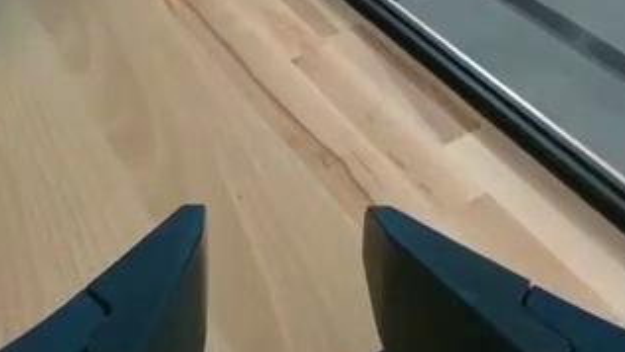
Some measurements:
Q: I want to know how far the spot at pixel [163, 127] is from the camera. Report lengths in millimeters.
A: About 354 millimeters.
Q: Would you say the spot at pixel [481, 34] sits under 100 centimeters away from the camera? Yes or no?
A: No
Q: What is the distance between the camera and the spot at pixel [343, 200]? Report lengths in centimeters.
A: Somewhere near 50.8 centimeters.
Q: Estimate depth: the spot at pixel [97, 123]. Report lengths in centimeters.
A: 35.8 centimeters or so.
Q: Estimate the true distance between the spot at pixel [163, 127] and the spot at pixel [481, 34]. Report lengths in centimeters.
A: That's roughly 188.7 centimeters.
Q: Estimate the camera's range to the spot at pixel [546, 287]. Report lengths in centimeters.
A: Looks like 46.0 centimeters.
